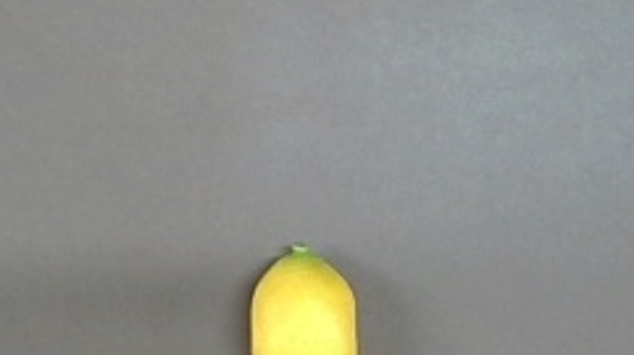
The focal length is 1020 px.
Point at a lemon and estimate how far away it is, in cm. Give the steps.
Location: (301, 301)
Edges: (251, 328), (356, 328)
Span in pixels = 356 − 251 = 105 px
Real span ≈ 5.7 cm
Distance from the camera = focal length × real span ÷ span in pixels = 1020 × 5.7 ÷ 105 = 55.4 cm
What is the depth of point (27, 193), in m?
0.603
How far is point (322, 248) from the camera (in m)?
0.600
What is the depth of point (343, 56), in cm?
58.5
